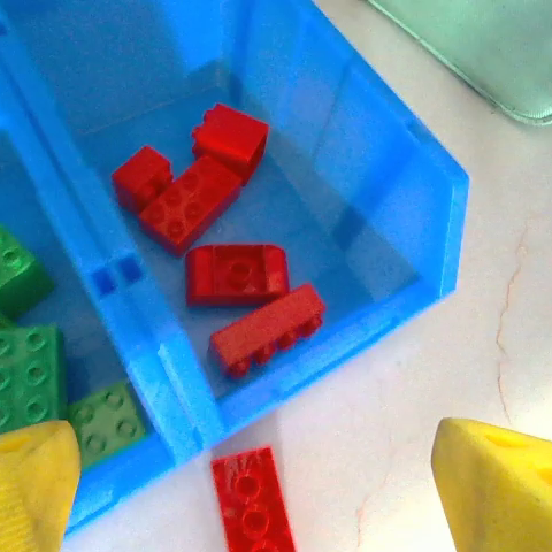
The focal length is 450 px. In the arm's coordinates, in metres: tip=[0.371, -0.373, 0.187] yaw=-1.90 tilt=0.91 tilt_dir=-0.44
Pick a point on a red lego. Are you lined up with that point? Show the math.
Red lego: at (245, 477)
Going straight down, the gripper lands at: (217, 472)
Error right in the image ≈ 0.014 m
Error up in the image ≈ -0.003 m
Image right, in the arm's axes = (cos(yaw), sin(yaw)) = (cos(-1.90), sin(-1.90)) = (-0.323, -0.946)
Image up, in the arm's axes = (-sin(yaw), cos(yaw)) = (0.946, -0.323)
Move = error right · image right + error up · image up = 0.014 · (-0.323, -0.946) + (-0.003) · (0.946, -0.323) = (-0.007, -0.012) m
New position = tip + move = (0.371, -0.373) + (-0.007, -0.012) = (0.364, -0.385) m
Length of the move = √((-0.007)² + (-0.012)²) = 0.014 m
Lined up (within 0.02 m)? 0.014 < 0.02, so yes
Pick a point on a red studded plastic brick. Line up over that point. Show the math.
Red studded plastic brick: at (225, 275)
Going straight down, the gripper lands at: (217, 472)
Error right in the image ≈ 0.002 m
Error up in the image ≈ 0.105 m
Image right, in the arm's axes = (cos(yaw), sin(yaw)) = (cos(-1.90), sin(-1.90)) = (-0.323, -0.946)
Image up, in the arm's axes = (-sin(yaw), cos(yaw)) = (0.946, -0.323)
Move = error right · image right + error up · image up = 0.002 · (-0.323, -0.946) + 0.105 · (0.946, -0.323) = (0.099, -0.036) m
New position = tip + move = (0.371, -0.373) + (0.099, -0.036) = (0.470, -0.409) m
Length of the move = √(0.099² + (-0.036)²) = 0.105 m
Already lined up (within 0.02 m)? 0.105 ≥ 0.02, so no
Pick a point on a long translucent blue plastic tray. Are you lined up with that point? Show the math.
Long translucent blue plastic tray: at (15, 102)
Going straight down, the gripper lands at: (217, 472)
Error right in the image ≈ -0.092 m
Error up in the image ≈ 0.137 m
Image right, in the arm's axes = (cos(yaw), sin(yaw)) = (cos(-1.90), sin(-1.90)) = (-0.323, -0.946)
Image up, in the arm's axes = (-sin(yaw), cos(yaw)) = (0.946, -0.323)
Move = error right · image right + error up · image up = -0.092 · (-0.323, -0.946) + 0.137 · (0.946, -0.323) = (0.159, 0.043) m
New position = tip + move = (0.371, -0.373) + (0.159, 0.043) = (0.530, -0.330) m
Length of the move = √(0.159² + 0.043²) = 0.165 m
Lined up (within 0.02 m)? 0.165 ≥ 0.02, so no
